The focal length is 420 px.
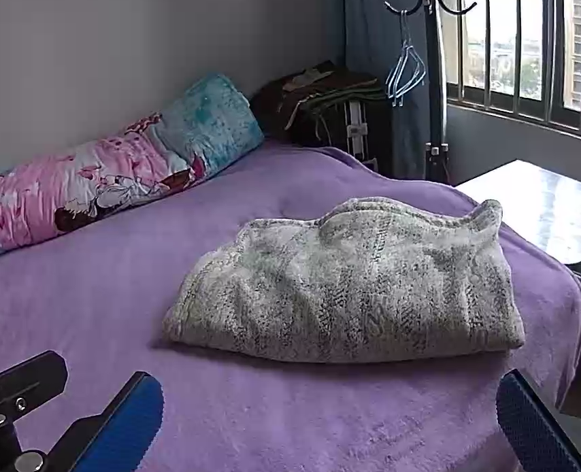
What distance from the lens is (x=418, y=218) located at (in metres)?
0.659

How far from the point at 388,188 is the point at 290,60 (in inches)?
36.47

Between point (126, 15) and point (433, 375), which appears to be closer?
point (433, 375)

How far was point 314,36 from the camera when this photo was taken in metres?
1.624

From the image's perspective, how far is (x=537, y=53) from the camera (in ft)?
3.572

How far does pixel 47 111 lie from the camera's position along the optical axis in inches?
51.04

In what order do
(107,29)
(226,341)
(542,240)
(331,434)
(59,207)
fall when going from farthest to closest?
1. (107,29)
2. (59,207)
3. (542,240)
4. (226,341)
5. (331,434)

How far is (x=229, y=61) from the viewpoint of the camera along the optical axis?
5.008ft

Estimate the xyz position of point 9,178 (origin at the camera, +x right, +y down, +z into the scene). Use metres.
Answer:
(-0.959, -0.207, 1.192)

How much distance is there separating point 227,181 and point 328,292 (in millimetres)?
823

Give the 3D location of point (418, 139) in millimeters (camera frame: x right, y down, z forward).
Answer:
(432, -335, 1374)

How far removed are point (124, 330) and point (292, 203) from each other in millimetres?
555

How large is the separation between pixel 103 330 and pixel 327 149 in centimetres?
94.6

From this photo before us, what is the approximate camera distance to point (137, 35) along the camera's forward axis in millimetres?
1340

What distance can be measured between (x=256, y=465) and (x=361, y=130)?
1195 mm

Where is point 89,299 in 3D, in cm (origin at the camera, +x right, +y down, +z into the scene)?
(-42.5, 12.7, 80.7)

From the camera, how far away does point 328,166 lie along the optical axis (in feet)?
4.089

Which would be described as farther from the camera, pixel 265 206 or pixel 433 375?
pixel 265 206

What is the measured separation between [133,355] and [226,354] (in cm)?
15.8

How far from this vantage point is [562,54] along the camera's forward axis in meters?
1.012

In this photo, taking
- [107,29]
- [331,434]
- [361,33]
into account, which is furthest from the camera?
[361,33]

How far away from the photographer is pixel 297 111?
54.36 inches
